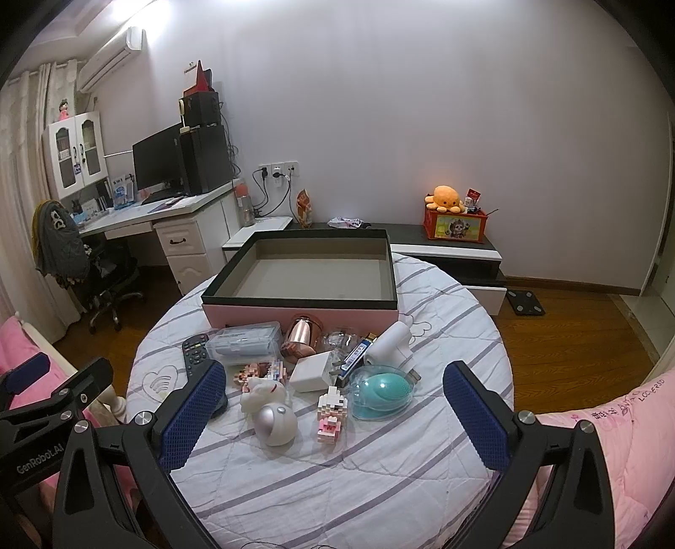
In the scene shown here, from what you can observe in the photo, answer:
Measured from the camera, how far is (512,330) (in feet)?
3.998

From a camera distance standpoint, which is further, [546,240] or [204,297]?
[546,240]

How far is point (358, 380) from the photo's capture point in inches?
10.66

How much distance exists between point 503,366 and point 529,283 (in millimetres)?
1763

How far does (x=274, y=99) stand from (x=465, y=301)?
1459 millimetres

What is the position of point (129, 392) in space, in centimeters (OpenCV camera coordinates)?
(-29.6, 14.9, 27.0)

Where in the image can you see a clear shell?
[382, 391]

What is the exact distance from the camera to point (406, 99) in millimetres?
1084

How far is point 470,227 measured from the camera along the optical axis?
3.995ft

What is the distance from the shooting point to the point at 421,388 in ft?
0.892

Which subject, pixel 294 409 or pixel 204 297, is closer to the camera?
pixel 294 409

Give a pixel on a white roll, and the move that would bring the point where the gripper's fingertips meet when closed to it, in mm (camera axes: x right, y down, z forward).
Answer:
[390,340], offset (64, 20, 152)

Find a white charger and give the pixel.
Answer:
(310, 374)

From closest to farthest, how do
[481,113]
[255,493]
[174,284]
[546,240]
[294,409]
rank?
1. [255,493]
2. [294,409]
3. [481,113]
4. [546,240]
5. [174,284]

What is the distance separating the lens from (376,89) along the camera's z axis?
1.075m

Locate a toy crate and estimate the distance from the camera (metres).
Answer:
[454,216], 1.201 metres

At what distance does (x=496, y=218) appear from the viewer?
1355 mm

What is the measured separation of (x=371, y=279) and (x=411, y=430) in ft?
0.925

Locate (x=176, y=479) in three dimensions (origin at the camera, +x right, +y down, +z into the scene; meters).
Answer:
(-0.164, 0.198, 0.180)

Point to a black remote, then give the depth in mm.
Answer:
[195,353], 322 mm

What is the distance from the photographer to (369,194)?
143.5cm

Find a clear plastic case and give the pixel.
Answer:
(245, 343)

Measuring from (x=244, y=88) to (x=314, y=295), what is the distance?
1.472 m
